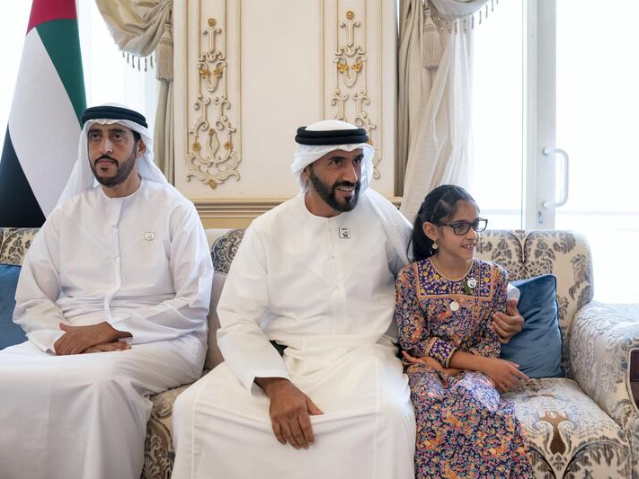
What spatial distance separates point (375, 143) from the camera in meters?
3.34

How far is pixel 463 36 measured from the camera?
3.39 metres

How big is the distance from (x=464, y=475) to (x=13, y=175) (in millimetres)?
2772

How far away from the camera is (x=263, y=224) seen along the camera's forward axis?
235 centimetres

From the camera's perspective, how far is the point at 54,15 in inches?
140

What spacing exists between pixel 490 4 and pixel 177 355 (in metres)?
2.58

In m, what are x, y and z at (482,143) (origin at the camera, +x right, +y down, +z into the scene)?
(0.94, -0.55, 3.72)

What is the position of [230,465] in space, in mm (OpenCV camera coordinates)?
(-263, 671, 1913)

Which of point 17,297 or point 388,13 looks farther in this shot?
point 388,13

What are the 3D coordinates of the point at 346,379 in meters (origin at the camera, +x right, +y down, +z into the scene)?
(0.09, 0.44, 2.03)

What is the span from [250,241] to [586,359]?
129 cm

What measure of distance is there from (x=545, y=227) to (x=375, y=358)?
76.8 inches

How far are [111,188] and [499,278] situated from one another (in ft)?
5.24

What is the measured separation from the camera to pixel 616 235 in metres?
3.71

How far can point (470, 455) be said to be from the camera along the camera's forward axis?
1849mm

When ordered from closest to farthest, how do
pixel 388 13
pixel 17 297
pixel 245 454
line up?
pixel 245 454 → pixel 17 297 → pixel 388 13

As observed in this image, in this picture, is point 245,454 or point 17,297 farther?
point 17,297

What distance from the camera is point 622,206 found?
12.0 ft

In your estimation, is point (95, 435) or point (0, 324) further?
point (0, 324)

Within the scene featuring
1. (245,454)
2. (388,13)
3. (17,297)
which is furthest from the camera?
(388,13)

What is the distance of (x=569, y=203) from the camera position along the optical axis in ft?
12.1

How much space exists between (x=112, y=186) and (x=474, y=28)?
218 cm

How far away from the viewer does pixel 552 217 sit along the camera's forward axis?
3650mm
